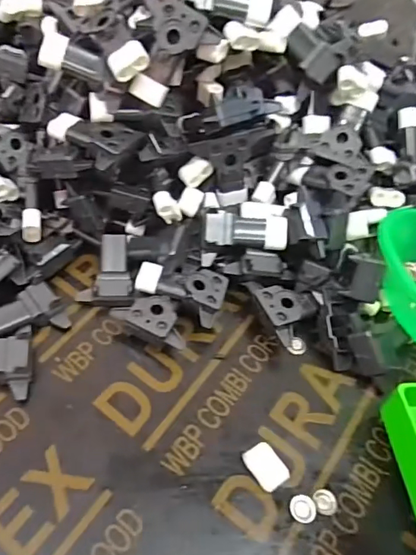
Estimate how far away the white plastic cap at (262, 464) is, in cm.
29.2
